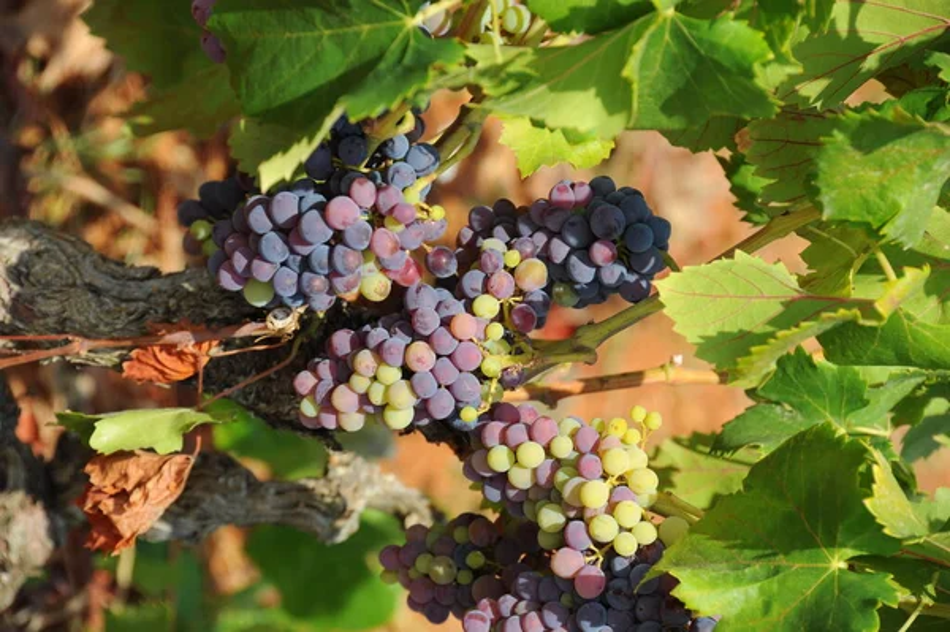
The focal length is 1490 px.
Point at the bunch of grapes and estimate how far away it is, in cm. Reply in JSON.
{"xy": [597, 241], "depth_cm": 68.2}
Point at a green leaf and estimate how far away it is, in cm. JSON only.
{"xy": [649, 67], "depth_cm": 60.6}
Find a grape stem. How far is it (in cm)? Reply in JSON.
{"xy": [653, 303], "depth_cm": 69.7}
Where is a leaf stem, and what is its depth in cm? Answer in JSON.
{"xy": [616, 384], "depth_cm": 80.1}
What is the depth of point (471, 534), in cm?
74.7
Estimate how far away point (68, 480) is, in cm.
93.6
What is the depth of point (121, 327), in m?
0.767
